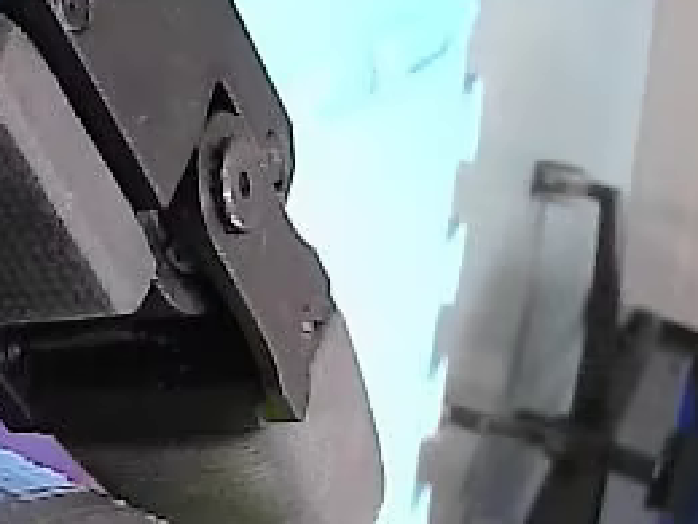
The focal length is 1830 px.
Prompt: Roughly how far is the spot at x=422, y=192 from the spot at x=527, y=409 in the actual scene? In m, please. Digits only.
Response: 1.74

Prompt: Roughly how far is the spot at x=653, y=369 from the spot at x=645, y=361 in the actual scene? In m, please. Digits only.
Response: 0.06

Prompt: Roughly how far is the spot at x=433, y=167 from the spot at x=586, y=6 in the actual scene? In m, please. Digits only.
Response: 1.58

Prompt: What distance separates the spot at x=433, y=167 from the camera? In m, please. Digits only.
Response: 0.62

Prompt: For this image, determine the depth of the spot at x=567, y=372. In m, please. Digits only.
Response: 2.45

